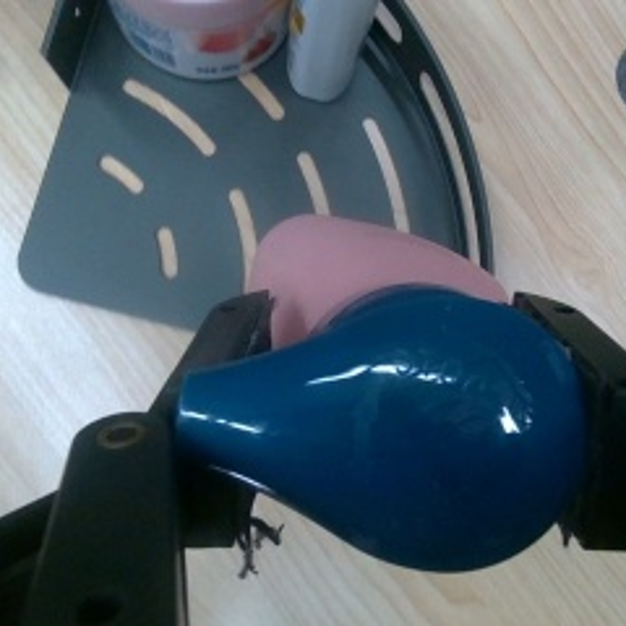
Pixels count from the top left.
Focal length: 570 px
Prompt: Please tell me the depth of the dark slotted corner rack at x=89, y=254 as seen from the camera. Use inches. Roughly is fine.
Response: 11 inches

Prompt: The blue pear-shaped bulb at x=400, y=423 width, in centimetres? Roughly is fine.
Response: 4 centimetres

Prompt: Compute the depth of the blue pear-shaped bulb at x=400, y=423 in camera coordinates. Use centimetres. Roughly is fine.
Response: 7 centimetres

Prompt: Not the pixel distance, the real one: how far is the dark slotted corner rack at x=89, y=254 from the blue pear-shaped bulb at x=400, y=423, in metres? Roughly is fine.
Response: 0.24 metres

